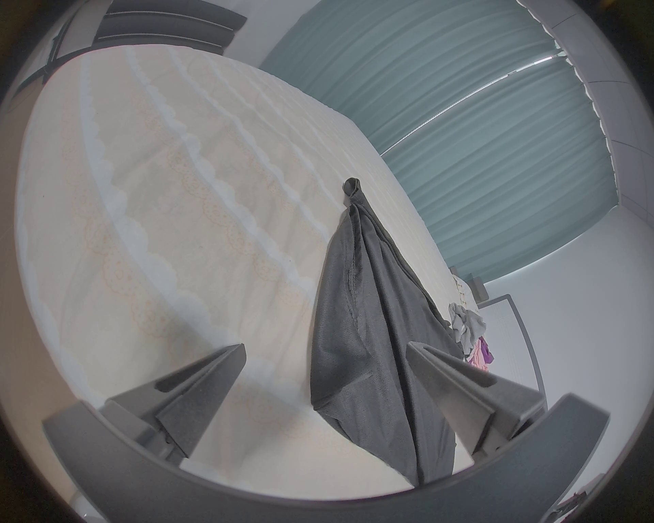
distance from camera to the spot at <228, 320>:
10 centimeters
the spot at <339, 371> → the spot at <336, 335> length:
3 centimeters
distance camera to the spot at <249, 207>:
14 centimeters
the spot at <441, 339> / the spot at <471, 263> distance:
171 centimeters
